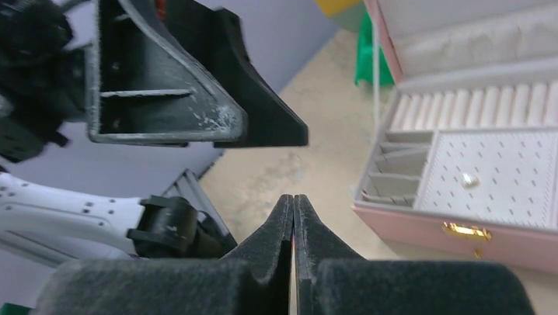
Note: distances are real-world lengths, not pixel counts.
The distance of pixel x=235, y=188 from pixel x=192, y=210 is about 17.2 centimetres.
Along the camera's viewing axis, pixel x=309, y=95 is 67.3 centimetres out.
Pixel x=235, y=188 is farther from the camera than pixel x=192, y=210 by 16.7 centimetres.
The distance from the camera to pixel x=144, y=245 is 43.2 centimetres.
